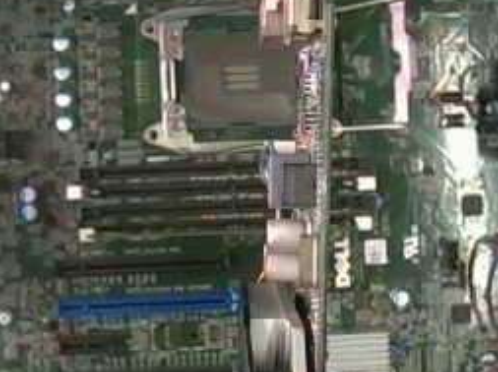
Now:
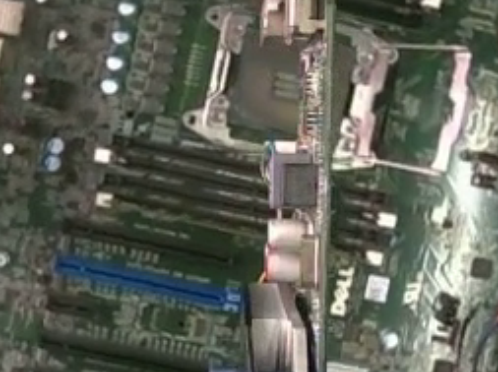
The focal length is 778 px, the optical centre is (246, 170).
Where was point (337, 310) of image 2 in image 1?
[342, 282]
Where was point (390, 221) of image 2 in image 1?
[370, 183]
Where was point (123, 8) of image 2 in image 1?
[57, 45]
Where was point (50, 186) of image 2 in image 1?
[32, 234]
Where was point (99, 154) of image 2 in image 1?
[71, 192]
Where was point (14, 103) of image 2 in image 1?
out of view
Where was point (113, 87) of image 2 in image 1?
[68, 123]
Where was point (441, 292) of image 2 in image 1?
[439, 238]
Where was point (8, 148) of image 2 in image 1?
out of view
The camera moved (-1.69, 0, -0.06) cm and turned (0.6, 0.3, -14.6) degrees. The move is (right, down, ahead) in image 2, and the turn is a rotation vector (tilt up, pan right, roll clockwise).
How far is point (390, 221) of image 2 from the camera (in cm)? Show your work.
Same point in image 1: (370, 183)
Lens distortion: small
Corrected for the turn = (370, 183) rotated by (-0.6, -0.3, 14.6) degrees = (358, 221)
Disparity in x = 358 − 390 = -32 px
Pixels from centre = 358 − 246 = 112 px
Depth = (focal length × move right − pixels from centre × move ahead) / disparity = (778 × (-1.69) − 112 × (-0.06)) / (-32) = (-1314.82 − (-6.72)) / (-32) = -1308.1 / (-32) = 40.9 cm
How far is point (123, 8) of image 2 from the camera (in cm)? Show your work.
Same point in image 1: (57, 45)
Lens distortion: small
Corrected for the turn = (57, 45) rotated by (-0.6, -0.3, 14.6) degrees = (90, 9)
Disparity in x = 90 − 123 = -33 px
Pixels from centre = 90 − 246 = -156 px
Depth = (focal length × move right − pixels from centre × move ahead) / disparity = (778 × (-1.69) − (-156) × (-0.06)) / (-33) = (-1314.82 − 9.36) / (-33) = -1324.18 / (-33) = 40.1 cm
